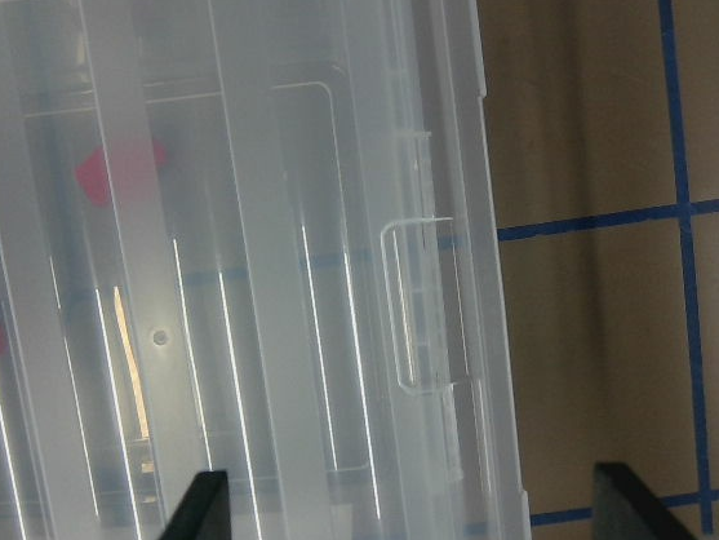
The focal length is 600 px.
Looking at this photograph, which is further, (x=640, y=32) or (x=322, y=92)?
(x=640, y=32)

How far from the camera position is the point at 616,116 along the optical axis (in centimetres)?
46.1

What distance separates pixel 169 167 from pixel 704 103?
15.71 inches

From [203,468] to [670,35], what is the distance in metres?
0.47

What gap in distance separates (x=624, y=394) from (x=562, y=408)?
5.1cm

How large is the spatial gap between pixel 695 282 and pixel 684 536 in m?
0.42

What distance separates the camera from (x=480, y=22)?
45.3cm

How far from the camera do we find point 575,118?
461 millimetres

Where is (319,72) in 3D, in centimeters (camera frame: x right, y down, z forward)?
(-2.4, -11.9, 36.3)

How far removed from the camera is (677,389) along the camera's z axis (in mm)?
486

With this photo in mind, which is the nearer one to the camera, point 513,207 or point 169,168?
point 169,168

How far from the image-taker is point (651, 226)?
47.1 centimetres

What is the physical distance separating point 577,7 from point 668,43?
0.247 feet

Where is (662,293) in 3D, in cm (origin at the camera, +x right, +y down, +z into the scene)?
(24.2, 1.9, 47.7)

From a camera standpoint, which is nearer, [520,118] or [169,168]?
[169,168]

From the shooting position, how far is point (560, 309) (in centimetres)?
47.9

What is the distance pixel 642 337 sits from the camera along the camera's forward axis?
0.48 meters

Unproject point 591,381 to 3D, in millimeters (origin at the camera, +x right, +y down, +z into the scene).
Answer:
(188, 90, 485)

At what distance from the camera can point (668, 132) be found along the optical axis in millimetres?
462

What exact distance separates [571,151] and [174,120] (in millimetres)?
293

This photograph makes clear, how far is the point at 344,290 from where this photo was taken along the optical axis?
0.40 metres
